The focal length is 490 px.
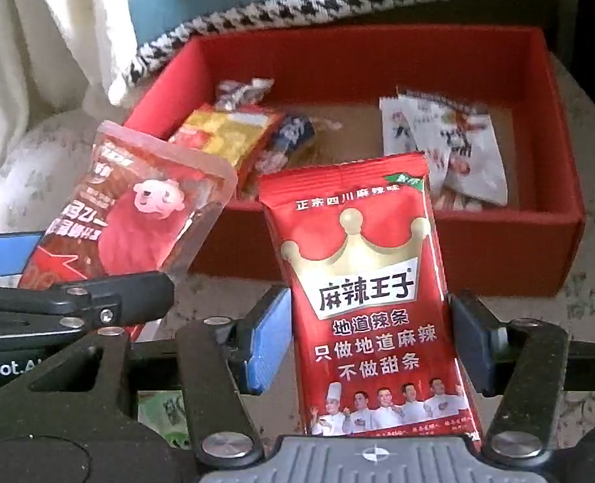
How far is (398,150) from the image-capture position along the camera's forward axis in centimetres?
30.6

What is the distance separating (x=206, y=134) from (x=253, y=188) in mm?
52

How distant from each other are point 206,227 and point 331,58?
0.738 feet

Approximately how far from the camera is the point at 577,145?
312mm

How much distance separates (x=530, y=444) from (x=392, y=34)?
337 millimetres

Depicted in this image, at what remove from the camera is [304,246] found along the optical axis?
0.503ft

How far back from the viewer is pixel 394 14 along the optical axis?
34.8cm

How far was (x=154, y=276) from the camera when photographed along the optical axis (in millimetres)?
179

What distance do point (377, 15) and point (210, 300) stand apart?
0.244m

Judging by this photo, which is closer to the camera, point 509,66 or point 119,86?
point 509,66

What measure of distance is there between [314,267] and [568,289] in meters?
0.177

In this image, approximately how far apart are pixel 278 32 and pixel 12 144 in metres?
0.350

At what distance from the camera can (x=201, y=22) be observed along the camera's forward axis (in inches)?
14.83

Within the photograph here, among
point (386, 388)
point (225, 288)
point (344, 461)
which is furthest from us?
point (225, 288)

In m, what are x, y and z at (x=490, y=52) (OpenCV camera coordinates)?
(0.141, -0.139, 0.324)

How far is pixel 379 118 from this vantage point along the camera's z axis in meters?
0.371

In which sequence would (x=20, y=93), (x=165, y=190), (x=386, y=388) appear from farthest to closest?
(x=20, y=93) → (x=165, y=190) → (x=386, y=388)

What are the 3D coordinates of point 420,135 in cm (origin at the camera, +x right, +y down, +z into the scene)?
(7.5, -6.5, 28.9)

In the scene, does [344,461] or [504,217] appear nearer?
[344,461]

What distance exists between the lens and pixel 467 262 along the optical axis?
23.9 cm

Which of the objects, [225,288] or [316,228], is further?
[225,288]

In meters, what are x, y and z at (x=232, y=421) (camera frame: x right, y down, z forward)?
(-0.010, 0.026, 0.067)

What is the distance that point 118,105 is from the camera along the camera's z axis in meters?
0.406
